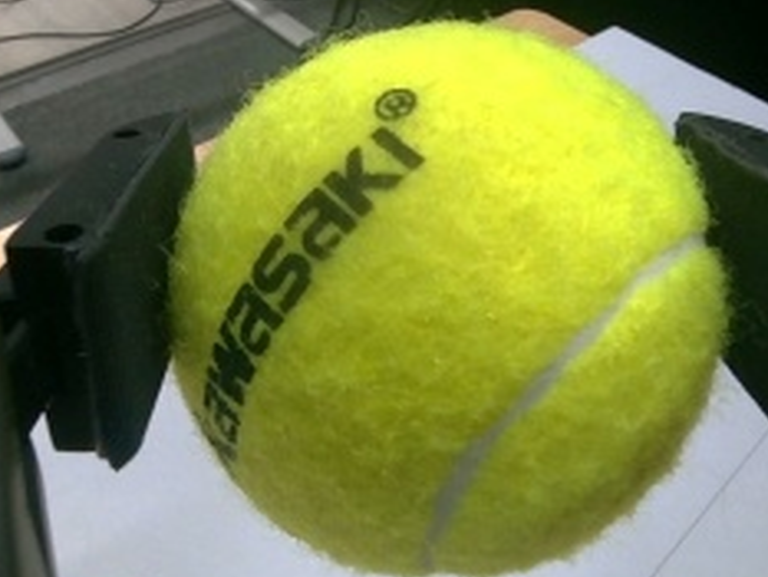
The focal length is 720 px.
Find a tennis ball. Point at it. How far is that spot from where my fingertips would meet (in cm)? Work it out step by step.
Where the fingertips would meet: at (416, 193), depth ~ 10.8 cm
Tennis ball: at (449, 281), depth ~ 7.1 cm
Ahead = object depth - fingertip depth = 7.1 - 10.8 = -3.7 cm
Right of the fingertips ~ 0.2 cm
Down from the fingertips ~ 1.0 cm
Total distance = sqrt(ahead**2 + right**2 + down**2) = sqrt((-3.7)**2 + 0.2**2 + 1.0**2) = 3.8 cm
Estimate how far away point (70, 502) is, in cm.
31.4
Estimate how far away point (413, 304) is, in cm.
7.1
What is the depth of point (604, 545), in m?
0.320
